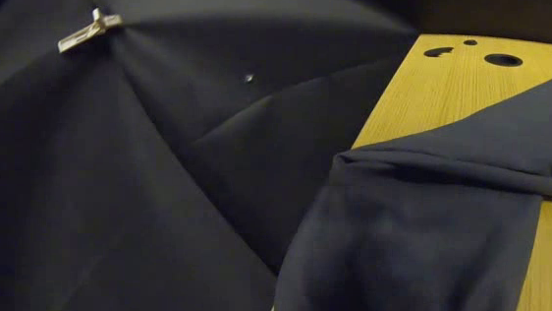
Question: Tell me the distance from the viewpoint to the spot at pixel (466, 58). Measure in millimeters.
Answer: Maybe 383 mm.

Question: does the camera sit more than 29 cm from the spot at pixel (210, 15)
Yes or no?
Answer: yes

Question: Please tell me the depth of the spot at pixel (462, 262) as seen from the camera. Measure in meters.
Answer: Around 0.130 m.

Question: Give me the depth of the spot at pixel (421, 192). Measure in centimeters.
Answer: The camera is 17.6 cm from the spot at pixel (421, 192).

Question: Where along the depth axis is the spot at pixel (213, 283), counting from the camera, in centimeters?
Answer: I'd estimate 49.2 cm.

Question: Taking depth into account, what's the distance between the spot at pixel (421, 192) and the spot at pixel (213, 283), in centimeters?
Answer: Straight line: 43.3 cm.

